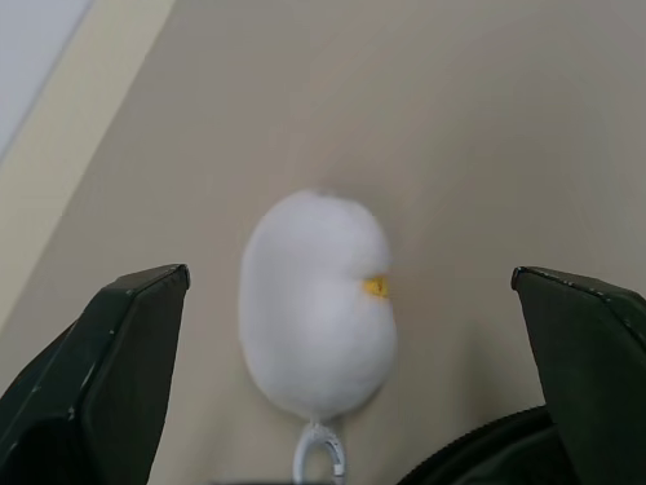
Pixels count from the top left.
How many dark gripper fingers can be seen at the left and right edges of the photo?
There are two dark gripper fingers, one on each side.
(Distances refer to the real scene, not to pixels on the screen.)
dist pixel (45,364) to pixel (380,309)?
111 mm or so.
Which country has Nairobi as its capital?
Kenya
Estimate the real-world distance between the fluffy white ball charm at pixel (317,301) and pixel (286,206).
Approximately 42 mm.
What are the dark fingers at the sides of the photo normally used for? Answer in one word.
Gripping
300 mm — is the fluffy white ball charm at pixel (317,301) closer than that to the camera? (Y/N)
Y
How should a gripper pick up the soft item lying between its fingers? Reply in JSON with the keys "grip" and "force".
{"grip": "close the fingers on both sides of its body", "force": "gentle"}
